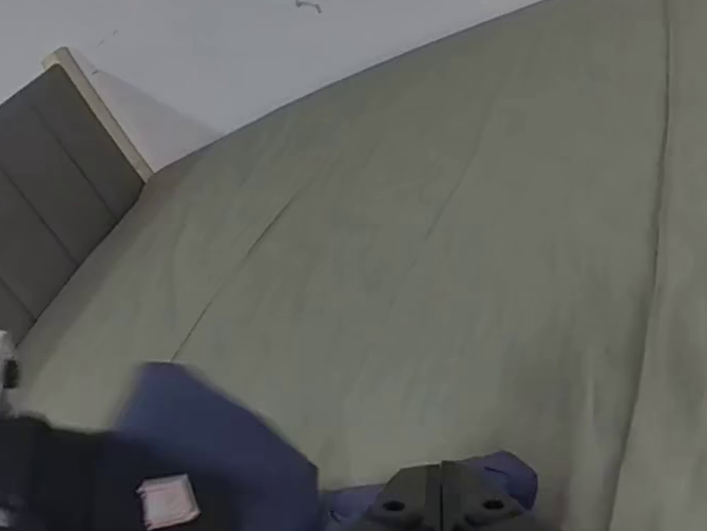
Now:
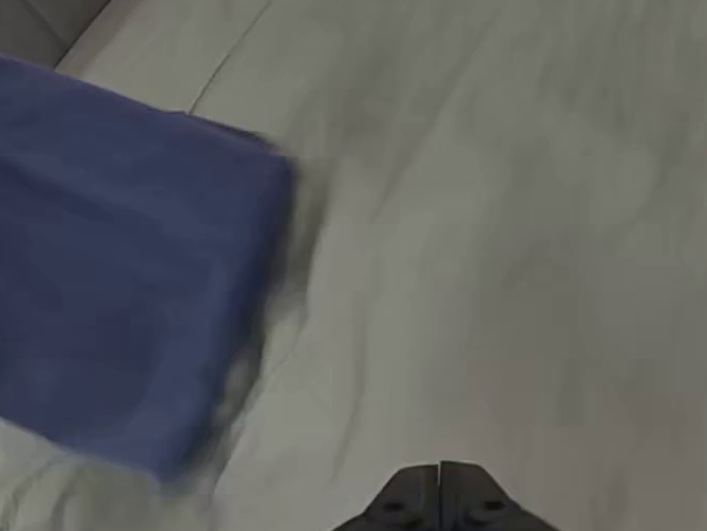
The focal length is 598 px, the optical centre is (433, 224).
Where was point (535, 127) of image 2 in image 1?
[396, 440]
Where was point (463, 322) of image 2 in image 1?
out of view
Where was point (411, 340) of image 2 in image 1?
out of view
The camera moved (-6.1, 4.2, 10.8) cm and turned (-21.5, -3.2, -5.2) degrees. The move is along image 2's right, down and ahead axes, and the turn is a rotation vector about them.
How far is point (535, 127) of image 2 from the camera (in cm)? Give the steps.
Match in image 1: (396, 440)
Lens distortion: too large to triangulate
Estimated depth ≈ 30.3 cm
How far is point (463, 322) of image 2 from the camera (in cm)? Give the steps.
Match in image 1: out of view, so can't triangulate
Estimated depth ≈ 25.7 cm
